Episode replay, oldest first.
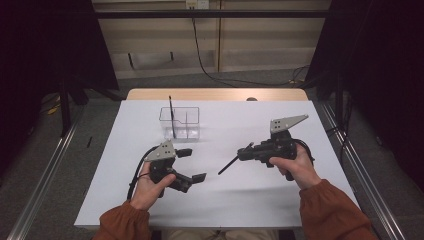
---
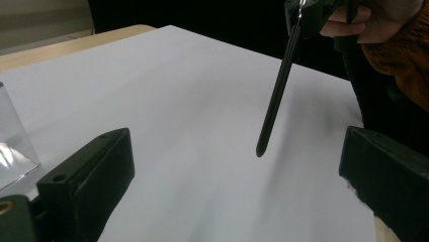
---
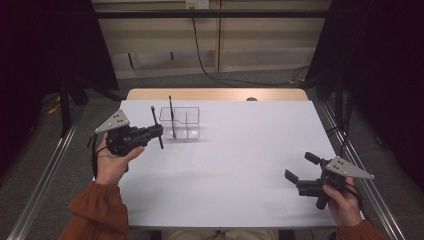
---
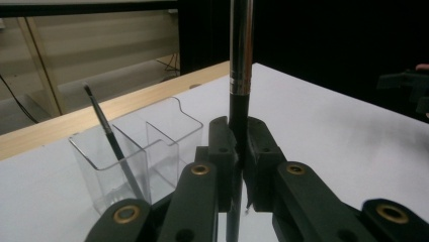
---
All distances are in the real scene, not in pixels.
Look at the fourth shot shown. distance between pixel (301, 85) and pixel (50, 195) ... 23 inches
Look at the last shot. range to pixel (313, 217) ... 2 inches
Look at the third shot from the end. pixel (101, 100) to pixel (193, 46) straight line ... 11 inches
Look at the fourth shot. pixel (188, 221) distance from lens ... 2 inches
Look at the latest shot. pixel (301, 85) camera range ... 24 inches
